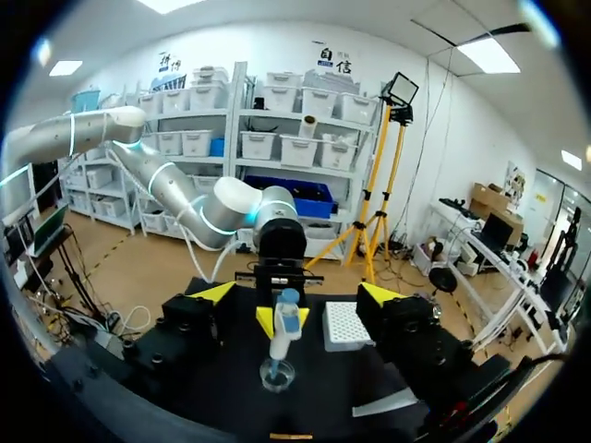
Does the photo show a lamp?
yes
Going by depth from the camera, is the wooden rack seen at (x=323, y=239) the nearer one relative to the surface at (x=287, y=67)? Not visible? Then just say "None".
None
